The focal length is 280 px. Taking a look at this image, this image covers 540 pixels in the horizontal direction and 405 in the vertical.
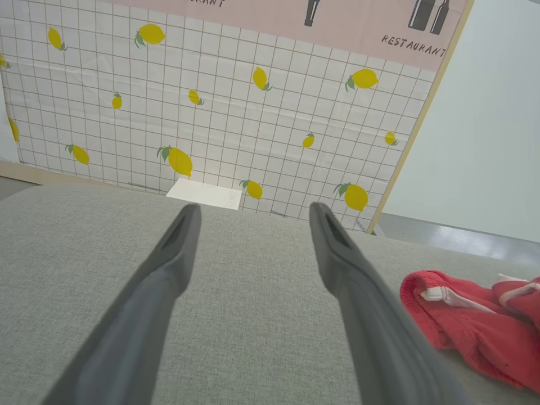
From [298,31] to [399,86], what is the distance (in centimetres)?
31.1

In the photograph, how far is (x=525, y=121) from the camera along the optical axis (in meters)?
0.987

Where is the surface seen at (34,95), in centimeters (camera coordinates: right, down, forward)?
(-72.5, -33.1, 75.0)

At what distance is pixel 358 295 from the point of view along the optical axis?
72 mm

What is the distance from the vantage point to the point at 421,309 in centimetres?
26.4

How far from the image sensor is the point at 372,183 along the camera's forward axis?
35.45 inches

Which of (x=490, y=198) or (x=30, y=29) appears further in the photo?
(x=490, y=198)

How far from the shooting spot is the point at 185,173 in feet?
2.899

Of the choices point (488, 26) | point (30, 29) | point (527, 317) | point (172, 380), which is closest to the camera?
point (172, 380)

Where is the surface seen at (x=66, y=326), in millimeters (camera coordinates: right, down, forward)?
(-154, 95, 194)

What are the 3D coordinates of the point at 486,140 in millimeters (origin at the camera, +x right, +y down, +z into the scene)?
(768, -223, 1020)

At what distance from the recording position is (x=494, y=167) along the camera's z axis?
107.0cm

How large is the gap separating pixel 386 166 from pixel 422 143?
0.263 m

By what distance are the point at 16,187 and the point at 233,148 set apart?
0.788 m

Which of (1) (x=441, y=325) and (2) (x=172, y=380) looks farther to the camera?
(1) (x=441, y=325)

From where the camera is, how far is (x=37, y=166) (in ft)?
2.851

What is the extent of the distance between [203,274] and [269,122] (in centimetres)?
62.0

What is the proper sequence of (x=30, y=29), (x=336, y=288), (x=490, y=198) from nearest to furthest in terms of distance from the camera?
1. (x=336, y=288)
2. (x=30, y=29)
3. (x=490, y=198)

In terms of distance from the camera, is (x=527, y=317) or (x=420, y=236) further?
(x=420, y=236)

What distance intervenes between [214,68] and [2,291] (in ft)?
2.266

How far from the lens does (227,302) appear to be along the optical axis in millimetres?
247

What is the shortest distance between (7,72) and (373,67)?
1.065 metres

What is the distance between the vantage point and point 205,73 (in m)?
0.734
